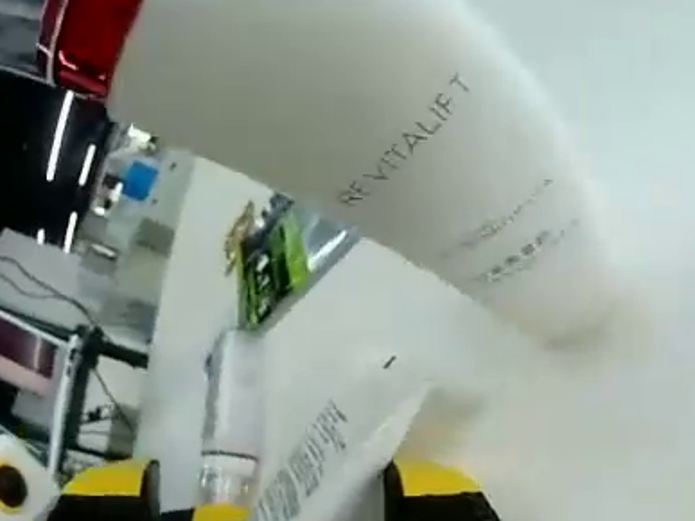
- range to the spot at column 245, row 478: 18.2cm
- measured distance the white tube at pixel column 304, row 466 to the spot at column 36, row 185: 514.8cm
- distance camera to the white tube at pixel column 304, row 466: 12.6cm
